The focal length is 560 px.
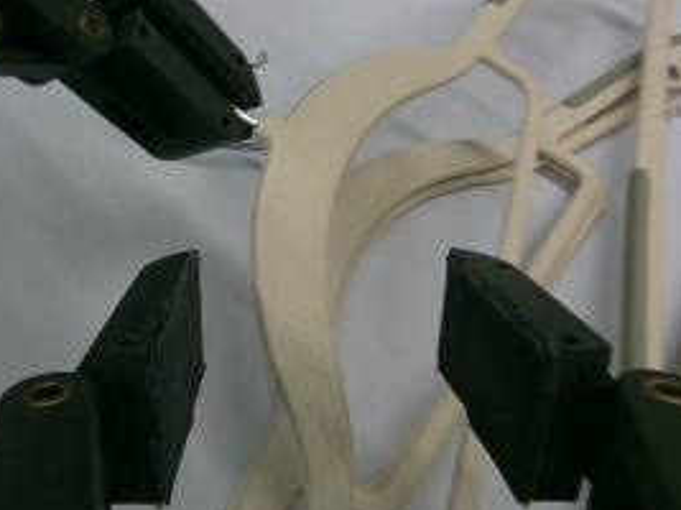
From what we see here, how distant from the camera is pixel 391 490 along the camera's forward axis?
14.2 cm

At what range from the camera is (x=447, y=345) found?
0.324 ft

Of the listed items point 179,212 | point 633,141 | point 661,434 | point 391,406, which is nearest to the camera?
point 661,434

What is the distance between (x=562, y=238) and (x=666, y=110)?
10.0 cm

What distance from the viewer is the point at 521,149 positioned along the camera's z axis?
21.6 centimetres

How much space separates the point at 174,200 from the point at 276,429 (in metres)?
0.083

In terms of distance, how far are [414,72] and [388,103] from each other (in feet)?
0.055

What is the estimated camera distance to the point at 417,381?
16.2 cm

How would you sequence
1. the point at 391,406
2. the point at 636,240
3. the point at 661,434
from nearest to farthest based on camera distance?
1. the point at 661,434
2. the point at 391,406
3. the point at 636,240

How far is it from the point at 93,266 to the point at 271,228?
8.5cm

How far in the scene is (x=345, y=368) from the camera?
0.159m

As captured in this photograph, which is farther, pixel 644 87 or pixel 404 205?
pixel 644 87

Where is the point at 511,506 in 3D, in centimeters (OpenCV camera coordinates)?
(4.4, 6.5, 14.8)

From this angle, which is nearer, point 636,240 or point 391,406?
point 391,406

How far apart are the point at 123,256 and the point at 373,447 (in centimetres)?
9.2

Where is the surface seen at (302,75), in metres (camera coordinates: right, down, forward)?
(-0.016, -0.073, 0.225)

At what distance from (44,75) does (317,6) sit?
0.180 meters

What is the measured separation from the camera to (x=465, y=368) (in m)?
0.092

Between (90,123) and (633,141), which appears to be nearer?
(90,123)

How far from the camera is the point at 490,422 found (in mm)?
86

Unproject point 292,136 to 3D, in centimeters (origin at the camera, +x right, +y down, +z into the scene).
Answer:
(-1.2, -2.8, 12.9)

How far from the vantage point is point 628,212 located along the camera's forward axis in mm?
215

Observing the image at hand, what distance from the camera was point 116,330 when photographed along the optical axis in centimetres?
7.3
